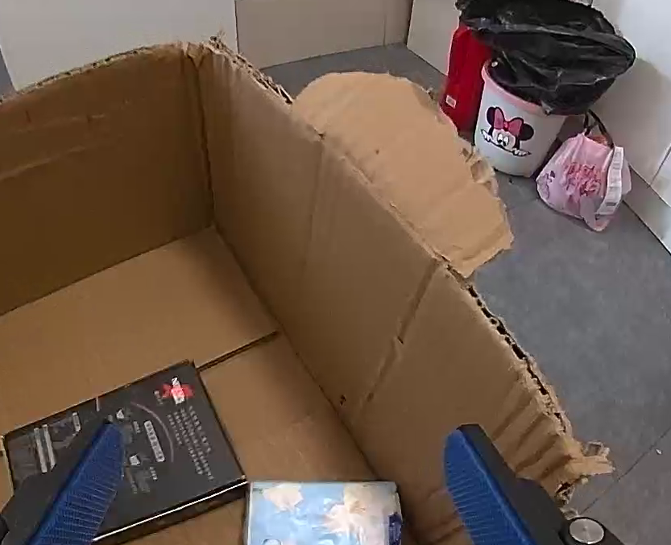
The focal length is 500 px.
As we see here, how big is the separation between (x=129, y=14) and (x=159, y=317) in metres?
1.065

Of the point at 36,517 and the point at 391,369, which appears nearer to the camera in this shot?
the point at 36,517

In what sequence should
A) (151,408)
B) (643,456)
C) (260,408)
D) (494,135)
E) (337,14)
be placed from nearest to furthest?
(151,408)
(260,408)
(643,456)
(494,135)
(337,14)

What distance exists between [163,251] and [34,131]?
5.27 inches

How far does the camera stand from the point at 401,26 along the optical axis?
152.1 cm

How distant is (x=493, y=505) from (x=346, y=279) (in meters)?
0.144

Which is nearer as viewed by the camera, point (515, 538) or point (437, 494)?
point (515, 538)

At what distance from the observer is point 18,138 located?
0.740 feet

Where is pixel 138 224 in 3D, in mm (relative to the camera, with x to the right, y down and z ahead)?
(-132, -34, 315)

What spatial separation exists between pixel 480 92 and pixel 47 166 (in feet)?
3.642

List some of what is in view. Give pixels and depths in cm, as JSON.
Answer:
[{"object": "big open cardboard box", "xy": [93, 173], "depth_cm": 26.9}, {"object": "blue flowered tissue pack", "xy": [324, 533], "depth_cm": 21.6}, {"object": "black Nescafe box", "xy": [156, 439], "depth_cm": 23.3}, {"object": "black-bagged bin", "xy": [536, 75], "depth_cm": 92.8}]

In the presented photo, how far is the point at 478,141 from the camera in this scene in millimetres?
1177

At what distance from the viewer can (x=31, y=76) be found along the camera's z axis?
1011mm

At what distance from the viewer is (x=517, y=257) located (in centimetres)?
101.3

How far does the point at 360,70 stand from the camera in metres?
1.460

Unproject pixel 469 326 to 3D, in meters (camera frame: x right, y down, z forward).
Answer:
(0.043, 0.017, 0.156)

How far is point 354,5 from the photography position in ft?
4.508

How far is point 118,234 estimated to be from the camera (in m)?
0.312
